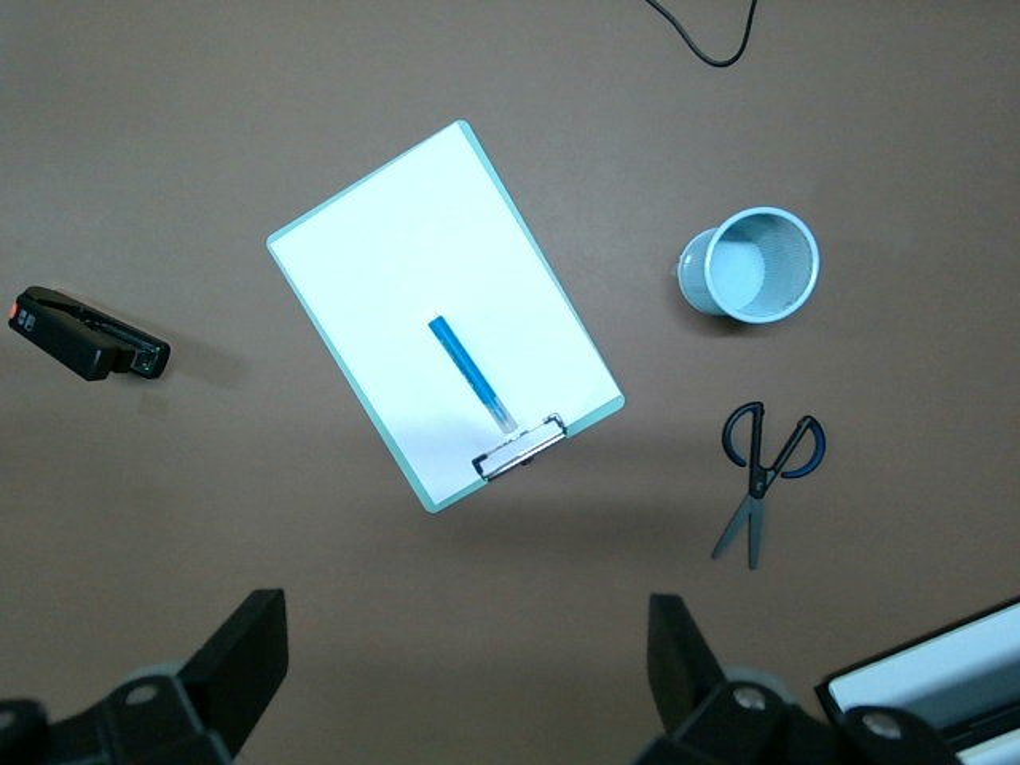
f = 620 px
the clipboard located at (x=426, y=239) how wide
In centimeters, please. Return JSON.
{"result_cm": 22.1}
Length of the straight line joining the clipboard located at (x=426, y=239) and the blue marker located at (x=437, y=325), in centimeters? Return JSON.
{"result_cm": 8.3}
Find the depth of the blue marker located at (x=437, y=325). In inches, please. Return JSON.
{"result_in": 22.7}
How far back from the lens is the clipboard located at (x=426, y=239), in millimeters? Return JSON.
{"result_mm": 581}
